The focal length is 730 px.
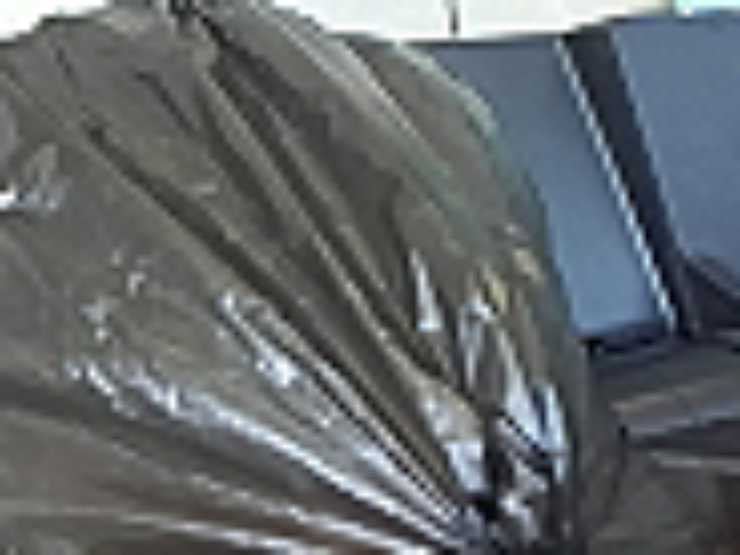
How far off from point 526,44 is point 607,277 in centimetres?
20.5

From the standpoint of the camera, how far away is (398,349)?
128mm

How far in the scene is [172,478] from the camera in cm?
12.7

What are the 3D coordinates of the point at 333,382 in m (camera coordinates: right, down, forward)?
(-0.006, 0.018, 0.126)

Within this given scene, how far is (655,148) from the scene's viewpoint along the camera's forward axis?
1.755 feet

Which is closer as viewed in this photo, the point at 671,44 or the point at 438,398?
the point at 438,398

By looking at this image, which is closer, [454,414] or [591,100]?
[454,414]

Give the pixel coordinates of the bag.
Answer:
(180, 277)

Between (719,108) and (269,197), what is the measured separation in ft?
1.684

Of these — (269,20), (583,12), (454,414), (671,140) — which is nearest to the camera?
(454,414)

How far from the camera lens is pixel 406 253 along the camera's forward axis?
0.136 metres

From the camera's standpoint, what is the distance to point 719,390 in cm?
39.5

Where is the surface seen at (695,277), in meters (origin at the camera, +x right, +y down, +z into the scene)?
(0.228, 0.000, 0.512)

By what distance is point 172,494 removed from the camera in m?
0.126

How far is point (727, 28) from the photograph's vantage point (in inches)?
22.66

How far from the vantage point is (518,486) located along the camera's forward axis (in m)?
0.128

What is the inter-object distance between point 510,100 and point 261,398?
487mm

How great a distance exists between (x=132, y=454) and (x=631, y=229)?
18.93 inches
